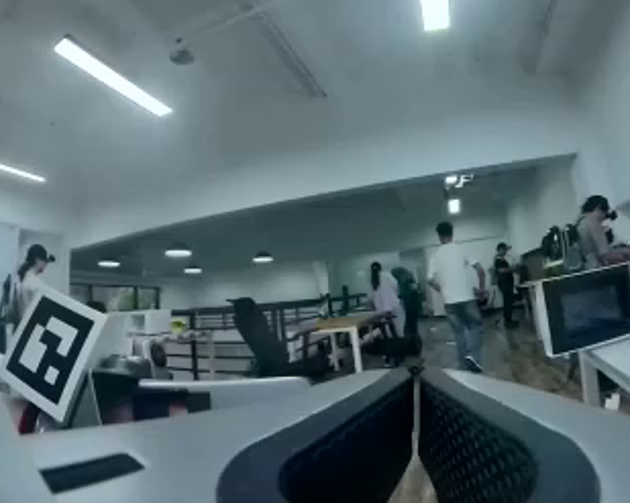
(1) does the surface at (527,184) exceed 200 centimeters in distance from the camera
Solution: yep
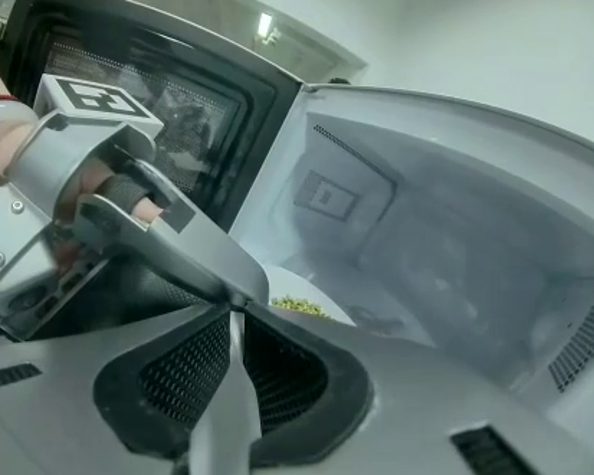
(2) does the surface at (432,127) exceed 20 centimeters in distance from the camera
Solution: nope
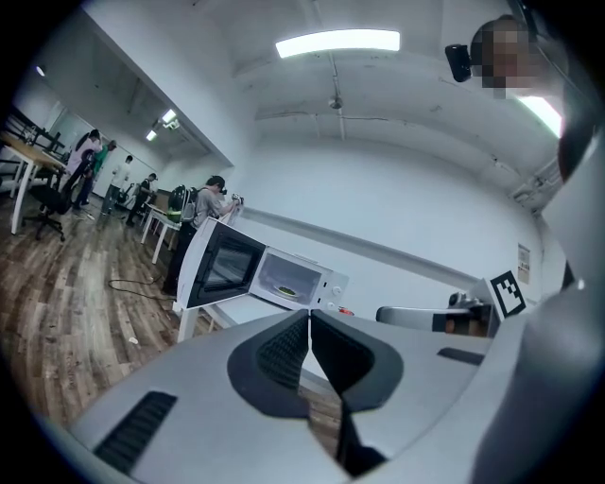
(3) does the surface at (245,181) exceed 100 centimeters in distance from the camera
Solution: yep
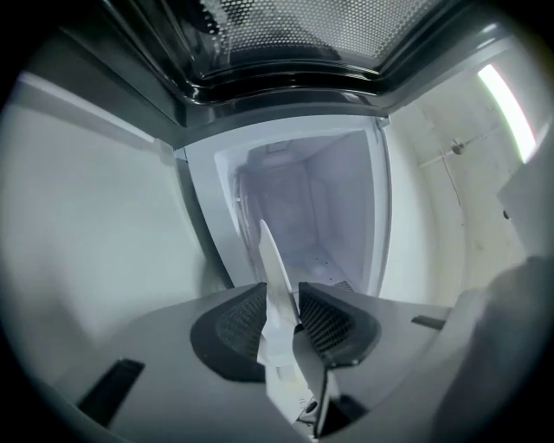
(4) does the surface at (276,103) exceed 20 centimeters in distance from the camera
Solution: nope
